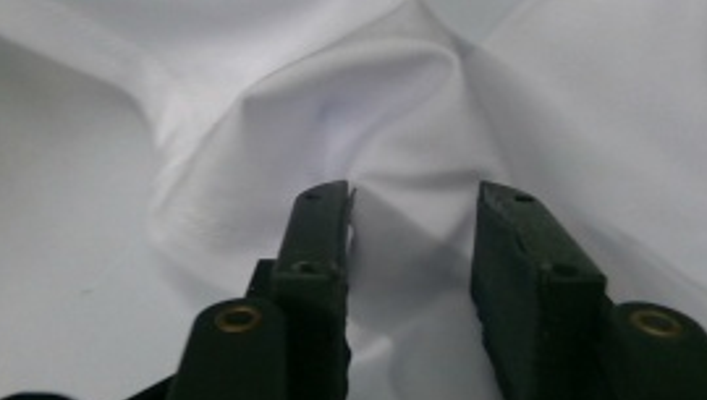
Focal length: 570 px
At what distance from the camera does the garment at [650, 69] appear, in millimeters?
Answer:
Somewhere near 140 millimetres.
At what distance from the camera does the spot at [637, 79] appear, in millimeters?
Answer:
Somewhere near 140 millimetres.
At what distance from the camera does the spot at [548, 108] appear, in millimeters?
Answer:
Somewhere near 142 millimetres.
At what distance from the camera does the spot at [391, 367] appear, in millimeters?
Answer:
Somewhere near 126 millimetres.
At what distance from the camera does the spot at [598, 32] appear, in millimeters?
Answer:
Somewhere near 147 millimetres.
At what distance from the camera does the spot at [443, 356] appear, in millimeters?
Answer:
Somewhere near 125 millimetres.
